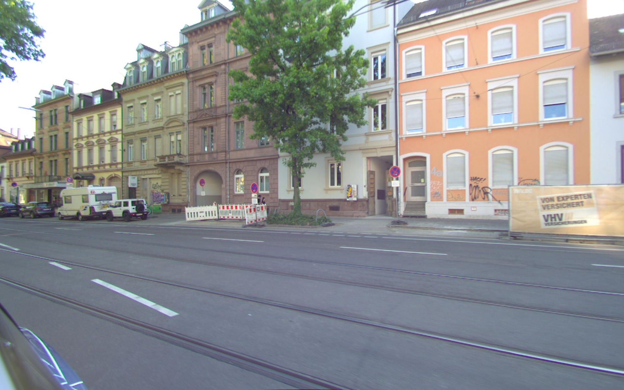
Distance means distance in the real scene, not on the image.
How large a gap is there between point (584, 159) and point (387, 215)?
10.3 metres

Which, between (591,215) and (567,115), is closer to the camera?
(591,215)

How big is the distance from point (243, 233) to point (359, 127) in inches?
347

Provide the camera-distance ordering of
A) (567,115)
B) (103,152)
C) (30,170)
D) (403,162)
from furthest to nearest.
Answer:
(30,170) → (103,152) → (403,162) → (567,115)

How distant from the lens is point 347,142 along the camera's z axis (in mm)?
21895

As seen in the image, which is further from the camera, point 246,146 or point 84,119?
point 84,119

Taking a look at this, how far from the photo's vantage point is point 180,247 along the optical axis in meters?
10.6

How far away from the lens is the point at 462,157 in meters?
18.5

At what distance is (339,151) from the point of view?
18.8 meters

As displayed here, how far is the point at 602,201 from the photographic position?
420 inches

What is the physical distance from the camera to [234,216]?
2237cm

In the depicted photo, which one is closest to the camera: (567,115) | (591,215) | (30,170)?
(591,215)

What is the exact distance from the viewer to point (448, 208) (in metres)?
18.7

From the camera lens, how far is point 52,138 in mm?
43471

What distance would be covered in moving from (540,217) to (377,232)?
6.24 m

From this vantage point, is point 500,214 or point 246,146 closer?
point 500,214

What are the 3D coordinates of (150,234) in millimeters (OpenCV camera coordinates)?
(-7304, 1848, 15114)

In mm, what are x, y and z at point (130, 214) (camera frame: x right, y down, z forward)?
(-13356, 1559, 24565)

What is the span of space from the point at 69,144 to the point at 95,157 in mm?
6693

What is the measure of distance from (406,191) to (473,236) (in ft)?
25.8

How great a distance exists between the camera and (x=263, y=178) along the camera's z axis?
25.7 m

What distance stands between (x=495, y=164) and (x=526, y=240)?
727 cm

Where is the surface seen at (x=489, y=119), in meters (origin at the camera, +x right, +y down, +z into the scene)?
(9.97, -3.94, 17.70)
